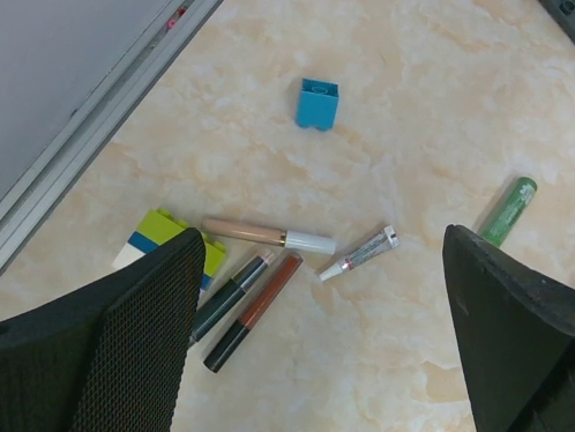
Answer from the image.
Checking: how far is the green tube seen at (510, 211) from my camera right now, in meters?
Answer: Approximately 0.414 m.
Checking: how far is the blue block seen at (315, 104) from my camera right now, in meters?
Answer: Approximately 0.404 m.
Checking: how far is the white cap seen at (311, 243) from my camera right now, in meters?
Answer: Approximately 0.387 m.
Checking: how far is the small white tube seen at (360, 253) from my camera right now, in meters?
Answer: Approximately 0.395 m.
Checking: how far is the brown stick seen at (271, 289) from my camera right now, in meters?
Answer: Approximately 0.376 m.
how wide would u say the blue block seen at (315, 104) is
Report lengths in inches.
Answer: Approximately 1.2 in.
